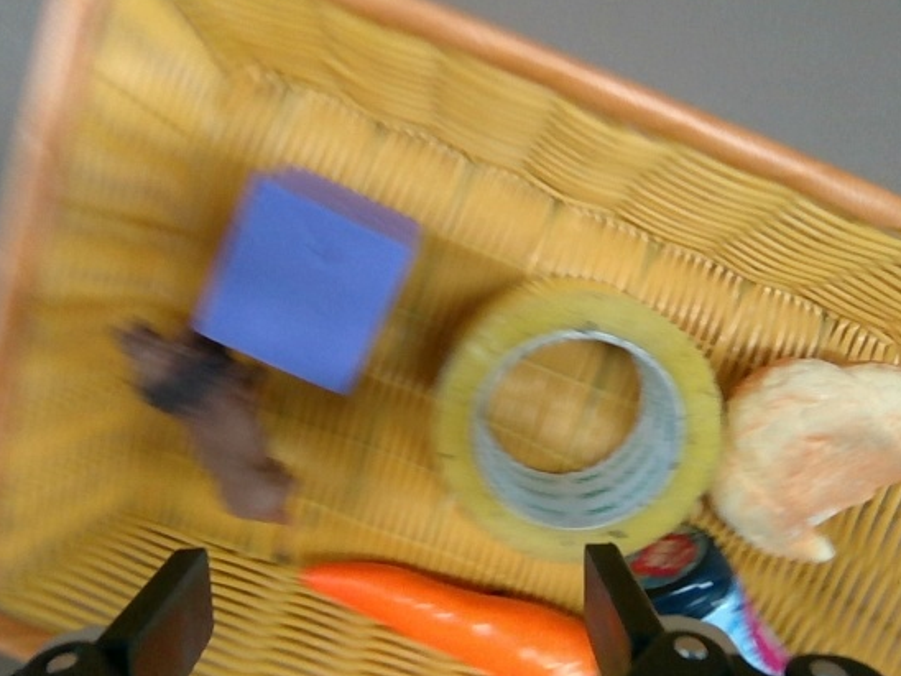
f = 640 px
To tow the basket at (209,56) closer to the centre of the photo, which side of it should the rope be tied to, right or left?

right

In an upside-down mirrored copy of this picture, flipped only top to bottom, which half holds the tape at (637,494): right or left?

right

